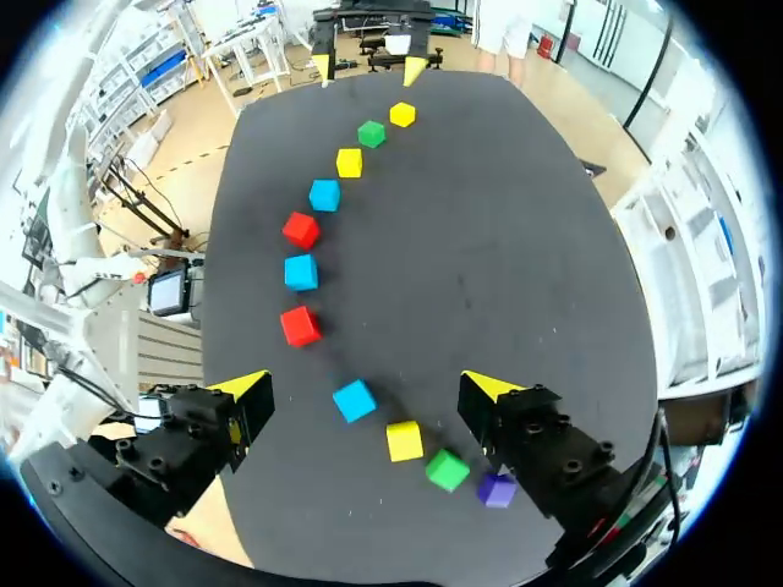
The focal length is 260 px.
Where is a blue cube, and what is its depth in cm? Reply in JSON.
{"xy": [355, 400], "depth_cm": 22.0}
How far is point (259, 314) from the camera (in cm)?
28.4
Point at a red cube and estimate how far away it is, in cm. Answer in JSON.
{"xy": [300, 229], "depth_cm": 28.5}
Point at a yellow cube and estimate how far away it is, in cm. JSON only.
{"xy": [404, 437], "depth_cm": 20.5}
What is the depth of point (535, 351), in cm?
25.1
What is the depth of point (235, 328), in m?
0.279
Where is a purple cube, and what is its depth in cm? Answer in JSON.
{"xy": [498, 488], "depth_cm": 17.7}
